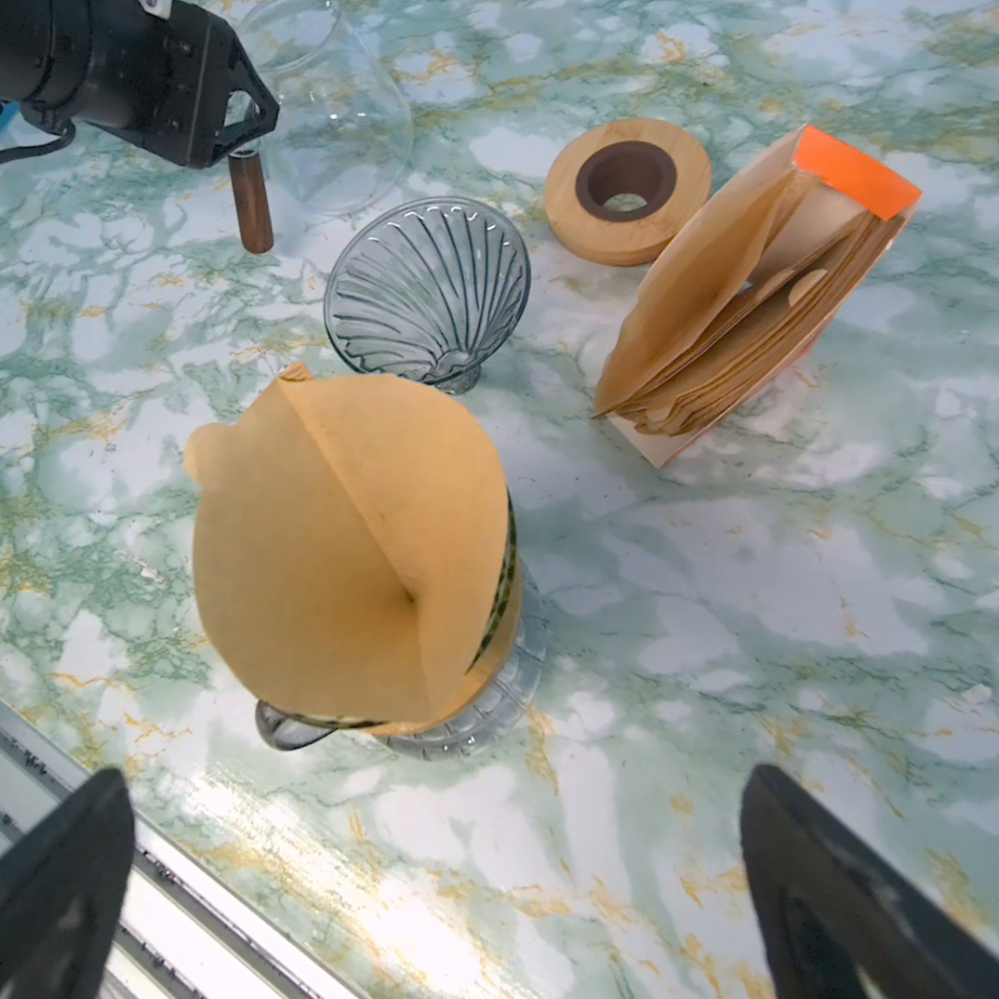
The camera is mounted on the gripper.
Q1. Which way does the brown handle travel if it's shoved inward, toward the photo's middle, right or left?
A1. right

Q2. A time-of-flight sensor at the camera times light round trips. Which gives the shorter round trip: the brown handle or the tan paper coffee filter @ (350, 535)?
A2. the tan paper coffee filter

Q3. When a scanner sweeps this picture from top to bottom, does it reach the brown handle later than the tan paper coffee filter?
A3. no

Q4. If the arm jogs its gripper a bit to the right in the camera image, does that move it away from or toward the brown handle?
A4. away from

